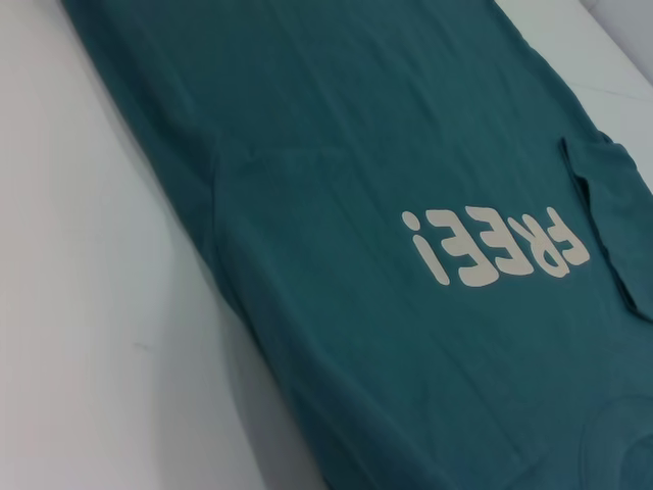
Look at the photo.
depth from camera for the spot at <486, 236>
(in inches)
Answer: 15.5 inches.
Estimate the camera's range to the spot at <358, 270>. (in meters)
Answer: 0.311 meters.
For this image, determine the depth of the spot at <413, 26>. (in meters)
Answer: 0.545 meters.
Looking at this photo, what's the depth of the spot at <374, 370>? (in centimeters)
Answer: 27.3 centimeters.
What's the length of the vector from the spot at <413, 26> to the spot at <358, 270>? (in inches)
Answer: 12.5 inches.
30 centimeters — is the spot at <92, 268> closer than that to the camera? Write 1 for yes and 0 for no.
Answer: 1
